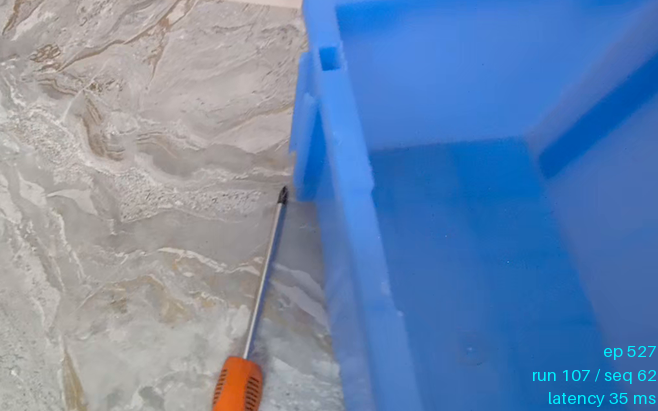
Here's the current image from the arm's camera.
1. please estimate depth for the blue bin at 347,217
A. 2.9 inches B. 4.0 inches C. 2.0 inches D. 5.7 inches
D
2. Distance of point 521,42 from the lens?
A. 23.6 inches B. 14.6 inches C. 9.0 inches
C
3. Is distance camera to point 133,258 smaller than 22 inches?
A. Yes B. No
A
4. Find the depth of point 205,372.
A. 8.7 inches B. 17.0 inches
A
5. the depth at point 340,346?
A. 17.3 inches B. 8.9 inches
B
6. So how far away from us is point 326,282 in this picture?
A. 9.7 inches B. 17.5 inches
A
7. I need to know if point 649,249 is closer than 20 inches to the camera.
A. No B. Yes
B
